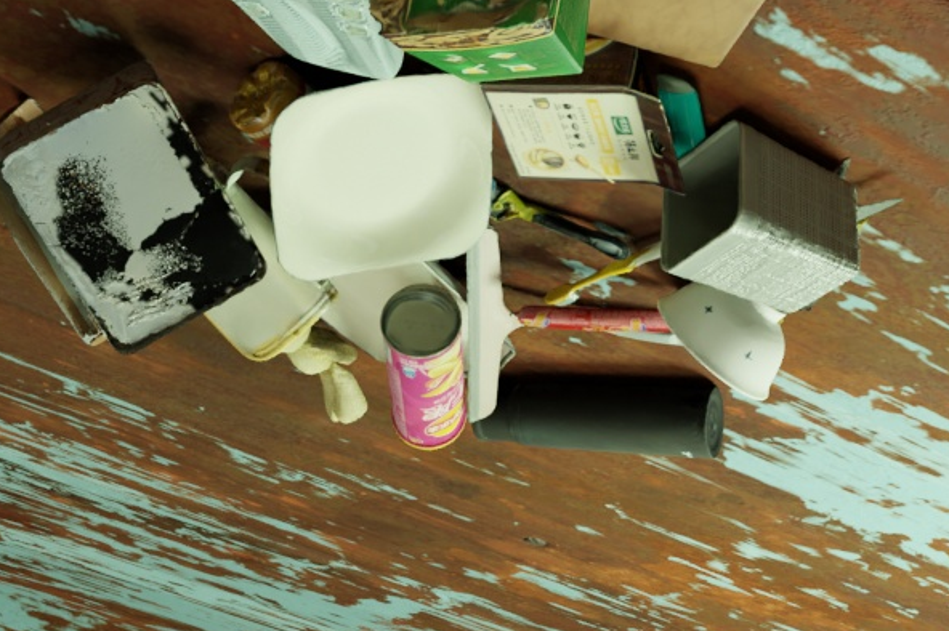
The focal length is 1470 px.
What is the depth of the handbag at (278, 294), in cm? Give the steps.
Edge pixels: (222, 188), (324, 310)
Real span ≈ 12.9 cm
Apparent span = √((324 - 222)² + (310 - 188)²) = 159 px
Distance = focal length · real span / apparent span = 1470 · 12.9 / 159 = 119.3 cm
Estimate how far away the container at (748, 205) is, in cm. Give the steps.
Edge pixels: (662, 218), (857, 218)
Real span ≈ 13.7 cm
Apparent span = 857 - 662 = 195 px
Distance = focal length · real span / apparent span = 1470 · 13.7 / 195 = 103.3 cm
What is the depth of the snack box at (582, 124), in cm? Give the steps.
Edge pixels: (493, 115), (664, 115)
Real span ≈ 11.7 cm
Apparent span = 664 - 493 = 171 px
Distance = focal length · real span / apparent span = 1470 · 11.7 / 171 = 100.6 cm
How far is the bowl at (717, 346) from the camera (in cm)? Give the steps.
Edge pixels: (662, 297), (767, 397)
Real span ≈ 11.7 cm
Apparent span = √((767 - 662)² + (397 - 297)²) = 145 px
Distance = focal length · real span / apparent span = 1470 · 11.7 / 145 = 118.6 cm
